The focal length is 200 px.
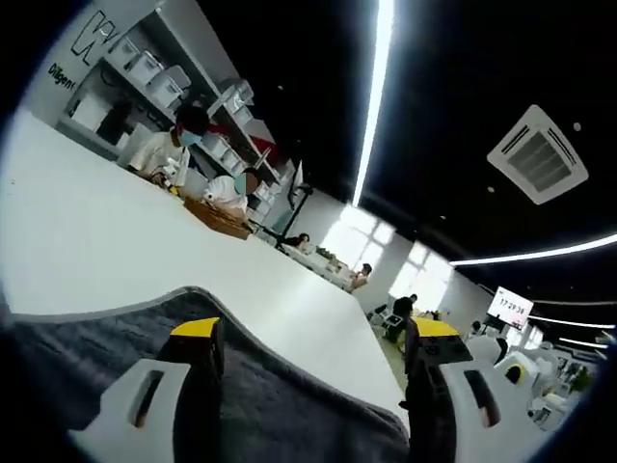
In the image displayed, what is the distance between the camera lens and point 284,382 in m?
0.180

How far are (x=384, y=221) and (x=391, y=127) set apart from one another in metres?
3.499

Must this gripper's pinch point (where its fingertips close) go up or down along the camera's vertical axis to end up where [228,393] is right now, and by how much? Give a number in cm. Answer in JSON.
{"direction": "down", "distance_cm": 8.7}

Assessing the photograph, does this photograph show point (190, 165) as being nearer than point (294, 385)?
No

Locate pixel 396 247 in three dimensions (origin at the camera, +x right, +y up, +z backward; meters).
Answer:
(2.399, -0.463, -5.424)

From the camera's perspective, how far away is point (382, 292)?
17.036 feet

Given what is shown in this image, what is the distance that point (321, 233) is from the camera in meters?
5.523

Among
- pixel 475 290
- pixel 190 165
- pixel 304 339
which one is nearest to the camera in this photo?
pixel 304 339

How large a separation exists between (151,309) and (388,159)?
11.954 feet

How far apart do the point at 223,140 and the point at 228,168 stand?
0.461 meters

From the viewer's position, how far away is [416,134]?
7.489 ft

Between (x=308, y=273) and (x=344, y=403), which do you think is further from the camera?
(x=308, y=273)

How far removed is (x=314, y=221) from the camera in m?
5.591

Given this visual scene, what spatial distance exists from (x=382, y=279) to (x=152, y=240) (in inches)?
220.51

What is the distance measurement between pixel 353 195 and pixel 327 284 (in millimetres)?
3947

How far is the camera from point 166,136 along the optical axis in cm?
99.0

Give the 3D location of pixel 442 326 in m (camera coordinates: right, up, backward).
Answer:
(0.067, -0.049, -0.081)

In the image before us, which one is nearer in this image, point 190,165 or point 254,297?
point 254,297

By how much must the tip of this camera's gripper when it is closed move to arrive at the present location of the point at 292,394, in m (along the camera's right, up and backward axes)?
(-0.018, -0.123, -0.041)

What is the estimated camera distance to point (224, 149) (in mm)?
2489

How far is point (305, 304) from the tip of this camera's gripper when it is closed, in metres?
0.484

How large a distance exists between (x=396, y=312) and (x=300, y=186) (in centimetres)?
392.1

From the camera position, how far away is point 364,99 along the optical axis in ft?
7.156

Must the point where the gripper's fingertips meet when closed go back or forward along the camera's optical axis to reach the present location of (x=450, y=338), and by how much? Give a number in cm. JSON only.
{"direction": "back", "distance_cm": 5.5}

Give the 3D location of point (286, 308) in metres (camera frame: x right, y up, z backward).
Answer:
(-0.060, -0.183, -0.460)

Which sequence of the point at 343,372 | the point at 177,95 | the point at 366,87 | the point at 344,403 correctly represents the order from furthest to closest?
the point at 366,87 → the point at 177,95 → the point at 343,372 → the point at 344,403

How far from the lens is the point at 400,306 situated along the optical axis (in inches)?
167.99
